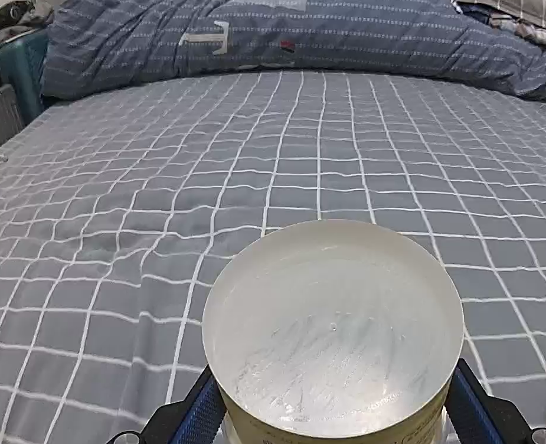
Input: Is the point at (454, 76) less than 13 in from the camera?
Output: no
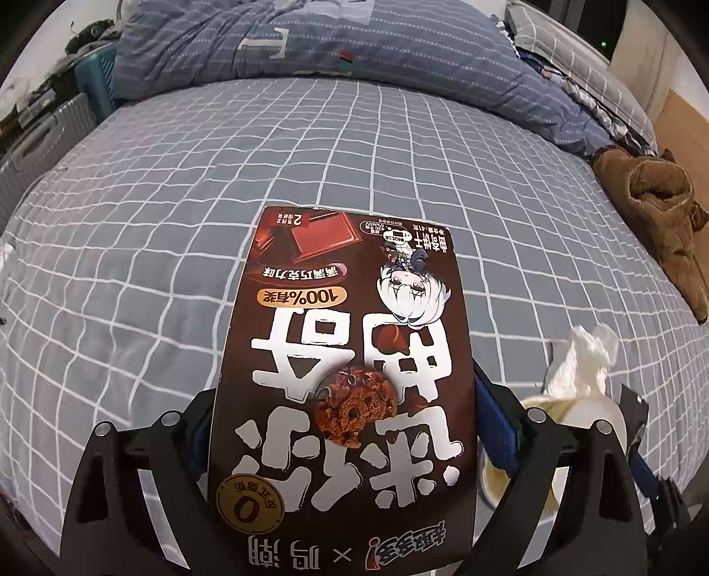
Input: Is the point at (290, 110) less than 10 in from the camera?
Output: no
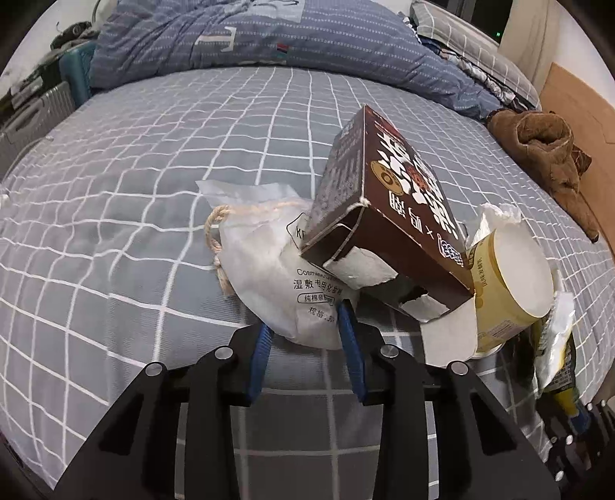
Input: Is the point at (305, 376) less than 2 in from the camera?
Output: no
